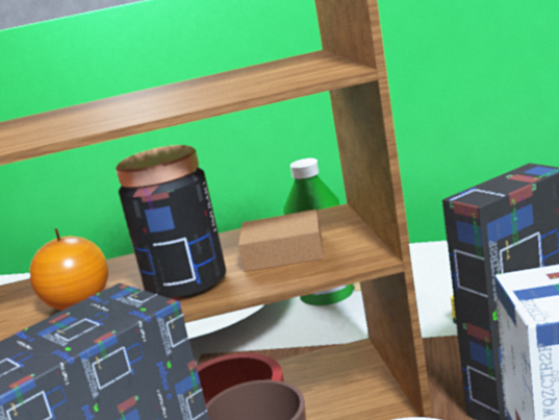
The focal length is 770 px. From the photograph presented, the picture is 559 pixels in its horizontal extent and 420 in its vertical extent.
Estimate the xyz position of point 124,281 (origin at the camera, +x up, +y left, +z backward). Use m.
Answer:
(-0.061, 0.133, -0.651)

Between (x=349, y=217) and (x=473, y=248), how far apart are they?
153 millimetres

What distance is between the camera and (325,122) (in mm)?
1099

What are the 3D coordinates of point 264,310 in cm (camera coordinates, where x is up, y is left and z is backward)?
(-11.8, 1.7, -90.6)

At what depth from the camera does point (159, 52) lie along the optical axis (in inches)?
44.11

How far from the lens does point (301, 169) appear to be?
85.6cm

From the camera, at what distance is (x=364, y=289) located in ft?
2.451

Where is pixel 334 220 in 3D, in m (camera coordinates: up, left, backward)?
(-0.010, -0.050, -0.701)

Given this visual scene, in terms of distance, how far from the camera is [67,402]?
0.391 meters

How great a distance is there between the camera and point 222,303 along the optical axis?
22.55 inches

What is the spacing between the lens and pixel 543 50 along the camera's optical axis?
3.286 feet

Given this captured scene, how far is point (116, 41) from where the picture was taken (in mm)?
1130

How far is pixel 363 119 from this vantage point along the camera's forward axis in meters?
0.604
